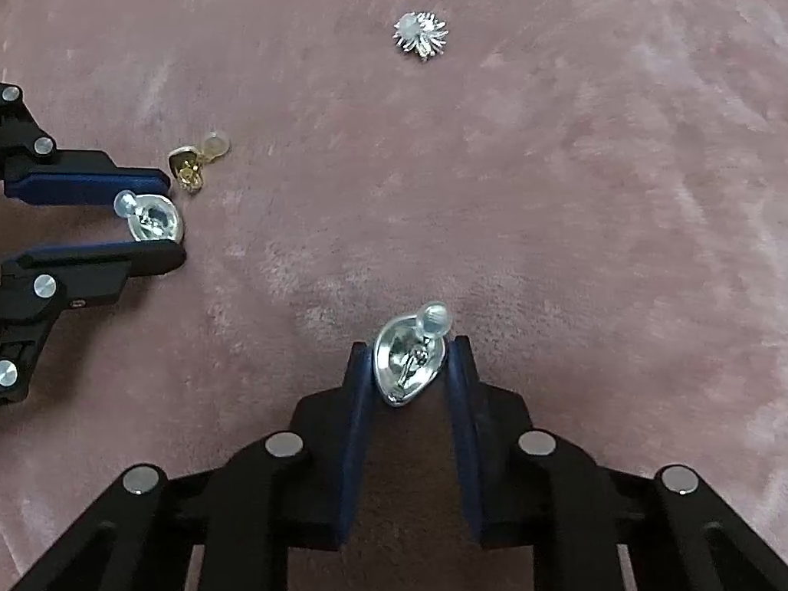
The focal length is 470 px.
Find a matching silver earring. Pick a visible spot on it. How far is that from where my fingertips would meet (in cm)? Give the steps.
Where the fingertips would meet: pixel (416, 362), depth ≈ 12.9 cm
Matching silver earring: pixel (407, 362), depth ≈ 12.0 cm
Ahead = object depth - fingertip depth = 12.0 - 12.9 = -0.9 cm
Right of the fingertips ≈ -0.3 cm
Down from the fingertips ≈ -0.3 cm
Straight-line distance = √(ahead² + right² + down²) = √((-0.9)² + (-0.3)² + (-0.3)²) = 1.0 cm
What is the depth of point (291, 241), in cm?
14.0
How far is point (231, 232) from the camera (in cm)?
14.3
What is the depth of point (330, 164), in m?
0.149
